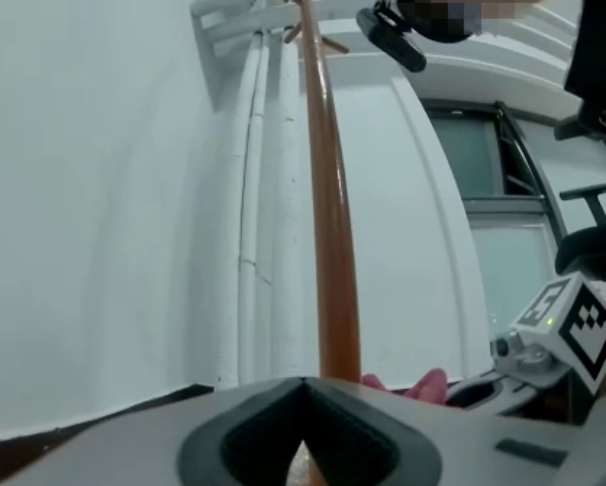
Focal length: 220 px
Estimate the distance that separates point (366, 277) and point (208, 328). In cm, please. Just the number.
62
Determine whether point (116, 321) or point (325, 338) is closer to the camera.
point (325, 338)
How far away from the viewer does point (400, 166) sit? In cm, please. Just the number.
87
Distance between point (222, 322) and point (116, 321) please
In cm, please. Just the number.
31
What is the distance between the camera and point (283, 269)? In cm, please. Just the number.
56
